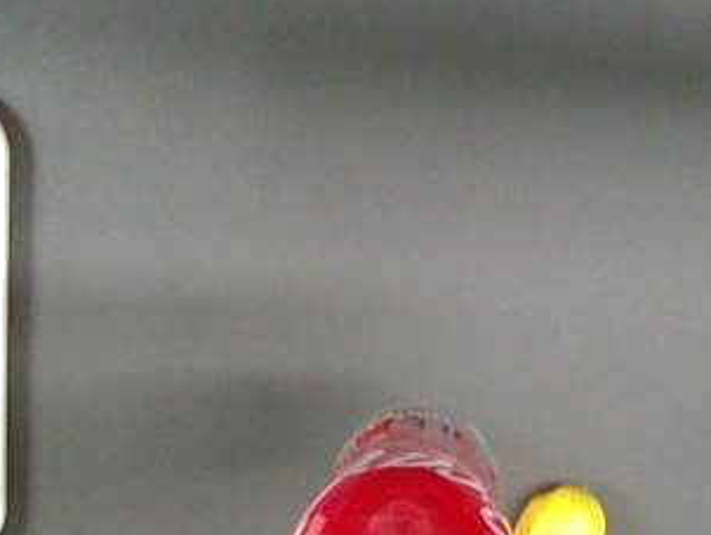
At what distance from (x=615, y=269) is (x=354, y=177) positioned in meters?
0.144

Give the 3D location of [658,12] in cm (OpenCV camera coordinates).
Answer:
(15.0, -12.5, 45.3)

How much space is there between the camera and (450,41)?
46.5 centimetres

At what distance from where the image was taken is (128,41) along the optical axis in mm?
483

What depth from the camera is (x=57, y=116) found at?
0.492 meters

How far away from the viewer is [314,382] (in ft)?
1.622

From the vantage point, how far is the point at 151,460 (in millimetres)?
510

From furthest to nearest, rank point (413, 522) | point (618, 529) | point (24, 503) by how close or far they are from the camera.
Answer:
point (24, 503)
point (618, 529)
point (413, 522)

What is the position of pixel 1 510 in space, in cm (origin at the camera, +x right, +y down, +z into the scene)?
(-20.1, 13.9, 51.9)

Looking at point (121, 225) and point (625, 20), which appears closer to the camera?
point (625, 20)

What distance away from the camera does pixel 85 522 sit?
52.0cm

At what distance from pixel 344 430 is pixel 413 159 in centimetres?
15.0

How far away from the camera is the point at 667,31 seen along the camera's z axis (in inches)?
17.84

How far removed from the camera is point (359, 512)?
0.566 ft

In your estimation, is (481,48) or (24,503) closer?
(481,48)

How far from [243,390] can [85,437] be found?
3.74 inches

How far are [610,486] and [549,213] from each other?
15.5cm

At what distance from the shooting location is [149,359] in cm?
50.3

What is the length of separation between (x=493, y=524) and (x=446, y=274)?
30.6cm

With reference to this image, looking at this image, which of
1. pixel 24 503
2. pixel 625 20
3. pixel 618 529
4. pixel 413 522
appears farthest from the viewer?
pixel 24 503

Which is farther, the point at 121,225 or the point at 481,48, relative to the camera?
the point at 121,225

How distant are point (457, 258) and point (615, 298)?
86 millimetres

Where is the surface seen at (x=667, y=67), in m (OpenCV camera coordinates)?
(0.156, -0.099, 0.455)
